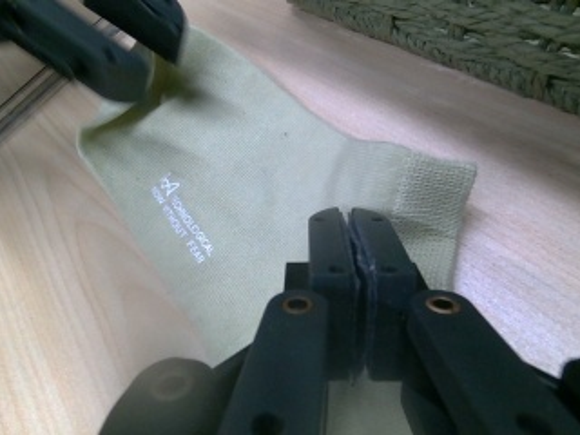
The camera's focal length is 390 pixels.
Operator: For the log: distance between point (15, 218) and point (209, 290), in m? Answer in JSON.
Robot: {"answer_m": 0.111}
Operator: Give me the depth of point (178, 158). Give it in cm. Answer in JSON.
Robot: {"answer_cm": 15.8}
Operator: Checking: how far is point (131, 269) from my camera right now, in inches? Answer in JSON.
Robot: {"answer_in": 5.6}
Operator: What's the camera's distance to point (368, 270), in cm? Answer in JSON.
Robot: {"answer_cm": 7.7}
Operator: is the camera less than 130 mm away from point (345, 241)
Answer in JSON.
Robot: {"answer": true}
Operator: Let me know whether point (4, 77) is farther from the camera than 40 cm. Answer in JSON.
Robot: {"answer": false}
